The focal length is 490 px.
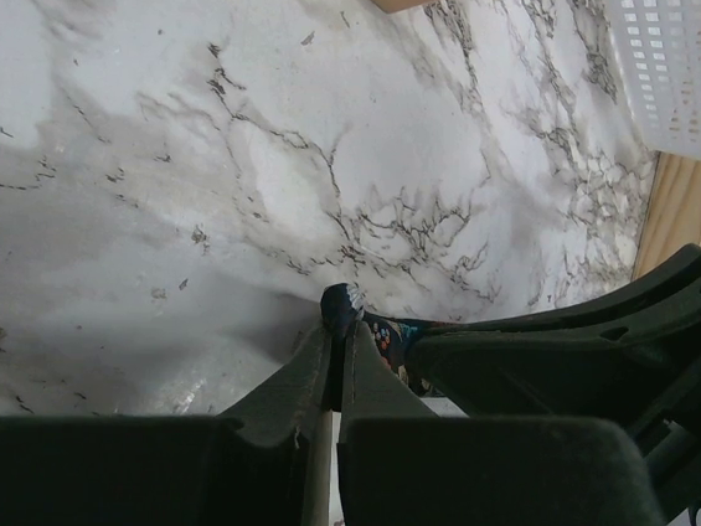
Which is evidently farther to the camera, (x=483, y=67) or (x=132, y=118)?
(x=483, y=67)

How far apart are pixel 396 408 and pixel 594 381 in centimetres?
12.2

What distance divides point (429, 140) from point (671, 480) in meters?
0.156

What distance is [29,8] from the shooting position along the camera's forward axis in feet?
0.360

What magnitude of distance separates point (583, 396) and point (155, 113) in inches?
6.68

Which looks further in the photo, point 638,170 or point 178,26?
point 638,170

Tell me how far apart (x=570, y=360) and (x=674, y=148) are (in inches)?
12.11

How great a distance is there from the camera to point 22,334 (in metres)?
0.116

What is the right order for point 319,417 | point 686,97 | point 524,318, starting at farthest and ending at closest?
point 686,97
point 524,318
point 319,417

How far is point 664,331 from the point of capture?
0.154 metres

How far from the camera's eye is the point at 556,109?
29.7 cm

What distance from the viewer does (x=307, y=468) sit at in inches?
2.61

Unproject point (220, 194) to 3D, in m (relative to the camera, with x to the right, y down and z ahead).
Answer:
(-0.039, -0.021, 0.147)

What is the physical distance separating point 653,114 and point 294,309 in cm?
34.7

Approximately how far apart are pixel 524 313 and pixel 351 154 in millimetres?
175

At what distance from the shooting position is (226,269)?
0.152m

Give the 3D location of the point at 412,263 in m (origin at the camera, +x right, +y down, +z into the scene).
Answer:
(0.028, 0.000, 0.216)

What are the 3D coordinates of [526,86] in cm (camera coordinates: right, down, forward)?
(9.8, -9.8, 26.8)

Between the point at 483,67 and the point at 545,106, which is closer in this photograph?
the point at 483,67

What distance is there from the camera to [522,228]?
0.286 m

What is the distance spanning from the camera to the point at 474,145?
9.39 inches

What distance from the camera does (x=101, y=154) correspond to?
0.123 metres

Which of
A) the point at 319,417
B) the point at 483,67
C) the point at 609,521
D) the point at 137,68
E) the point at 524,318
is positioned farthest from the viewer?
the point at 483,67
